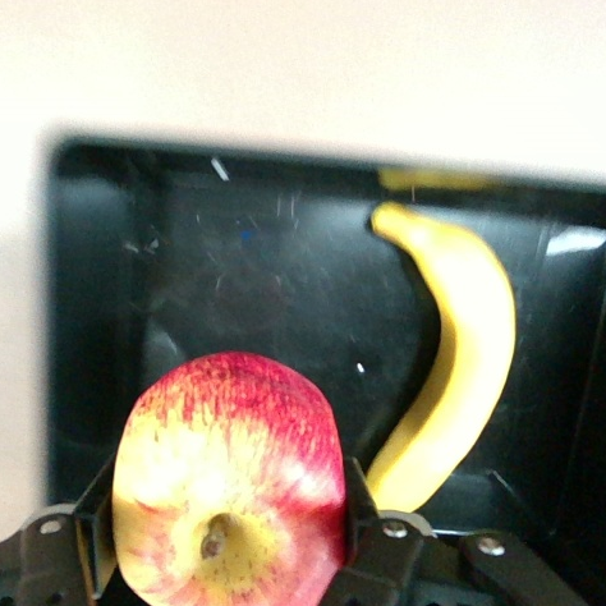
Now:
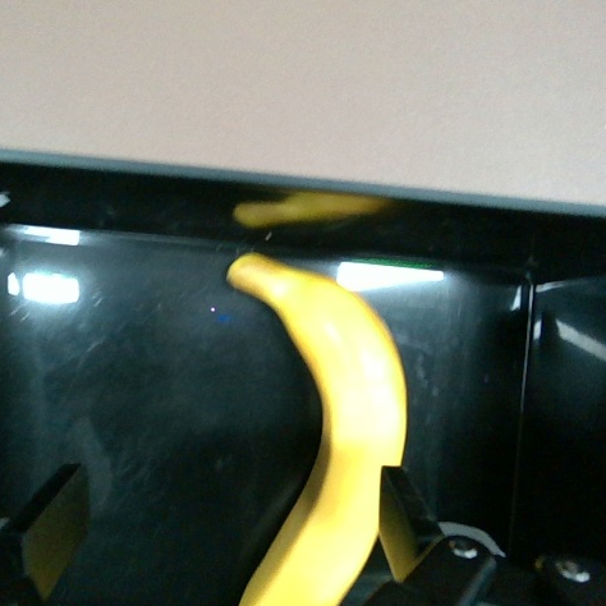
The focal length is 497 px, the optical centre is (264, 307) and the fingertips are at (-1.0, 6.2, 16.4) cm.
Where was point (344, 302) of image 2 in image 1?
[472, 250]
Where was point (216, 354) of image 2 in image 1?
[356, 284]
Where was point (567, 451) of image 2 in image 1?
out of view
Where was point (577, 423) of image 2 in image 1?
out of view
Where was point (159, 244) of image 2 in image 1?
[313, 195]
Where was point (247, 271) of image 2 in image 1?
[387, 222]
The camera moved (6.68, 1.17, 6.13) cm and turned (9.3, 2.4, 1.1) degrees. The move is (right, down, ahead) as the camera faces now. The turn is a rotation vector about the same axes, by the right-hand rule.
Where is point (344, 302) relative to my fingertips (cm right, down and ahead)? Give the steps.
Same point in image 1: (472, 250)
Lens distortion: small
Without the rotation = (472, 250) rotated by (-9.3, -2.4, -1.1) degrees = (446, 328)
Shift in x = 446 - 344 = 102 px
Pixels from centre = 446 - 264 = 182 px
Depth = (focal length * move right - pixels from centre * move ahead) / shift = (497 * 6.68 - 182 * 6.13) / 102 = (3319.96 - 1115.66) / 102 = 2204.3 / 102 = 21.6 cm
Right of the camera = (x - centre x) * depth / focal length = (344 - 264) * 21.6 / 497 = 3.5 cm
Down from the camera = (y - centre y) * depth / focal length = (302 - 307) * 21.6 / 497 = -0.2 cm
From the fingertips = (right, down, depth) - fingertips = (3.5, -0.2, 21.6) - (-1.0, 6.2, 16.4) = (4.5, -6.4, 5.2) cm
If I closed now, would that point be between the fingertips? no
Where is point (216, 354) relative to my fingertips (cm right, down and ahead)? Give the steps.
Same point in image 1: (356, 284)
Lens distortion: small
Without the rotation = (356, 284) rotated by (-9.3, -2.4, -1.1) degrees = (335, 363)
Shift in x = 335 - 216 = 119 px
Pixels from centre = 335 - 264 = 71 px
Depth = (focal length * move right - pixels from centre * move ahead) / shift = (497 * 6.68 - 71 * 6.13) / 119 = (3319.96 - 435.23) / 119 = 2884.73 / 119 = 24.2 cm
Right of the camera = (x - centre x) * depth / focal length = (216 - 264) * 24.2 / 497 = -2.3 cm
Down from the camera = (y - centre y) * depth / focal length = (354 - 307) * 24.2 / 497 = 2.3 cm
From the fingertips = (right, down, depth) - fingertips = (-2.3, 2.3, 24.2) - (-1.0, 6.2, 16.4) = (-1.3, -3.9, 7.8) cm
If I closed now, would that point be between the fingertips? no
